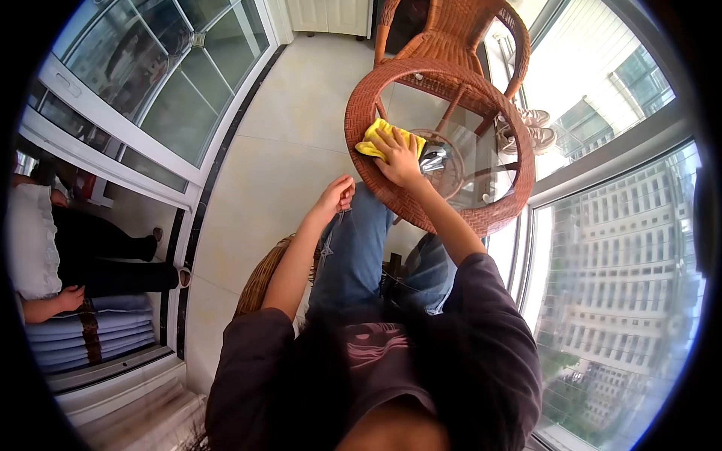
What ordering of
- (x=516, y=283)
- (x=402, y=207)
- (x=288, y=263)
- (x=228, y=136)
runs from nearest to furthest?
(x=288, y=263) < (x=402, y=207) < (x=516, y=283) < (x=228, y=136)

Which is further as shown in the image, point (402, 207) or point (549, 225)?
point (549, 225)

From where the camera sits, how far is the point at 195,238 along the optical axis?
38.80 inches

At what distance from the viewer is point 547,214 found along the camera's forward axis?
0.701 m

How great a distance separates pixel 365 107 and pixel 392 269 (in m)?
0.419

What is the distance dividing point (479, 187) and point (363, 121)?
552 millimetres

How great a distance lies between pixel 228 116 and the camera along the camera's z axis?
3.405 ft

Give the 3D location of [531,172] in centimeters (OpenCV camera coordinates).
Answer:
(49.4, -14.0, 51.7)

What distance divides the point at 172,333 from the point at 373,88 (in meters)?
1.448

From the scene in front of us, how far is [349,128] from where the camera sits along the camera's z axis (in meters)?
0.515

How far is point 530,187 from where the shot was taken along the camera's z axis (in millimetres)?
513

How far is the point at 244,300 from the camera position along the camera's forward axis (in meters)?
0.358

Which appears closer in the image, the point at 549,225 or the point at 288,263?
the point at 288,263

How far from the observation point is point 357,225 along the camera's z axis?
512mm

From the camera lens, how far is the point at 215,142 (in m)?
1.018

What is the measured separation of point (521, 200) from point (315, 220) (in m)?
0.520

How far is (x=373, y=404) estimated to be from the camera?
0.443ft

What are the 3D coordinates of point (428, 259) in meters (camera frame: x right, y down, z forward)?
(0.169, 0.095, 0.544)

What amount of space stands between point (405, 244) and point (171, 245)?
133.1cm

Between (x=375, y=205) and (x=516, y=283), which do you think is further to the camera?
(x=516, y=283)

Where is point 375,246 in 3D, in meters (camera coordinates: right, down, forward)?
(0.038, 0.060, 0.529)

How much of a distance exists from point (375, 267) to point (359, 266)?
42 millimetres

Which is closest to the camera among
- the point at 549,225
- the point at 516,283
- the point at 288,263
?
the point at 288,263
